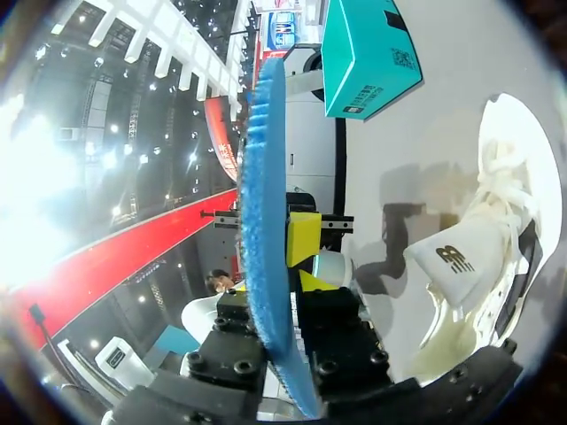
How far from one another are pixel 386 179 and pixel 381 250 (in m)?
0.194

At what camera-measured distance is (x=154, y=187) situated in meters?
4.126

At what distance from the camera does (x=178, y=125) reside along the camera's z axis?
15.039ft

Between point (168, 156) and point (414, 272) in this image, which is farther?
point (168, 156)

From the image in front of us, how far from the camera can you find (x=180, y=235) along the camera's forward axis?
180.15 inches

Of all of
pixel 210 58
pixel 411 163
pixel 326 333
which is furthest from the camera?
pixel 210 58

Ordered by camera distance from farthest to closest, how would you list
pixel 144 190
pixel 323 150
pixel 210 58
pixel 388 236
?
pixel 210 58
pixel 144 190
pixel 323 150
pixel 388 236

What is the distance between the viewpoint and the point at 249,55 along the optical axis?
544.8 centimetres

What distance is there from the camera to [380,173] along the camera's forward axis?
0.483 metres

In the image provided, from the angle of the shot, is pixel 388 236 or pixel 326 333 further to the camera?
pixel 388 236

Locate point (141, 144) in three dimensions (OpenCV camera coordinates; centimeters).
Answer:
(-379.7, -153.5, 361.9)

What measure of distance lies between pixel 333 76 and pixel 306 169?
1986 millimetres

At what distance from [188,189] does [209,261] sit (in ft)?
8.031

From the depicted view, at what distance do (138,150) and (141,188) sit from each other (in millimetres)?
976

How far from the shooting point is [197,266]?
528.6cm

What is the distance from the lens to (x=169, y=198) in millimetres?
4544

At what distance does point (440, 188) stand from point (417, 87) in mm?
199

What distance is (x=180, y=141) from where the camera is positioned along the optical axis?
4.709 metres

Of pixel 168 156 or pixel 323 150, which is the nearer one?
pixel 323 150

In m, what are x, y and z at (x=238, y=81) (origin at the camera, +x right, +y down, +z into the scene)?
(-1.758, -4.414, 5.614)

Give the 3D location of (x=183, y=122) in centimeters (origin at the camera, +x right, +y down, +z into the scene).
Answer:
(-316.6, -248.3, 474.0)

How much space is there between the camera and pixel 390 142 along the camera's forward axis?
406 mm

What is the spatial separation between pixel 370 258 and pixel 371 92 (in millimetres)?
473
